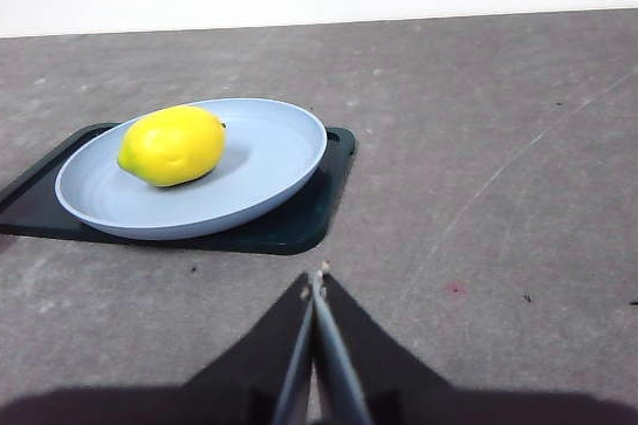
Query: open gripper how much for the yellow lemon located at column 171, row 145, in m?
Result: Around 0.070 m.
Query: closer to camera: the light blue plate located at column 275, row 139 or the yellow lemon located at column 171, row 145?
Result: The yellow lemon.
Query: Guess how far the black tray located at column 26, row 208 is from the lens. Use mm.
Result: Around 398 mm.
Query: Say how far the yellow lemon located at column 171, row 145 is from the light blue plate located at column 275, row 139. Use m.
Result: Around 0.099 m.
